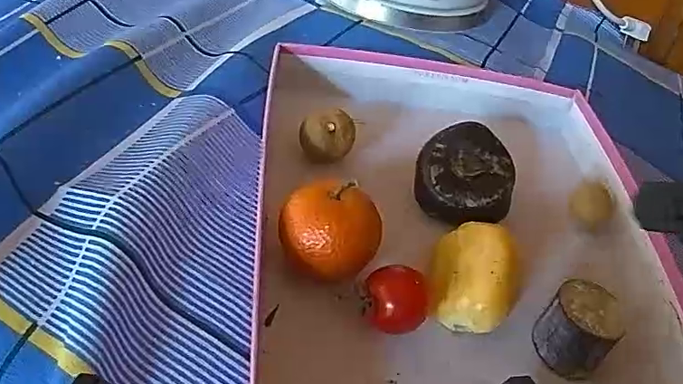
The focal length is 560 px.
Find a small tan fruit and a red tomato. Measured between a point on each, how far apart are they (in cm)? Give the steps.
Small tan fruit: pixel (590, 201), depth ≈ 24.5 cm
Red tomato: pixel (395, 299), depth ≈ 19.4 cm
Offset across the image ≈ 11.3 cm
Depth offset = 24.5 - 19.4 = 5.1 cm
Straight-line distance = √(offset across the image² + depth offset²) = √(11.3² + 5.1²) = 12.4 cm
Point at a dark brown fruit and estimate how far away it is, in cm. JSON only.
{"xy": [466, 172], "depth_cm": 24.1}
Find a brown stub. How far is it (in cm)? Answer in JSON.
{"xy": [579, 328], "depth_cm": 18.7}
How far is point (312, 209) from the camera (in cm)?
20.2
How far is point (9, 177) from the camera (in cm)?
22.1
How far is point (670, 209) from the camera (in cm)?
16.9
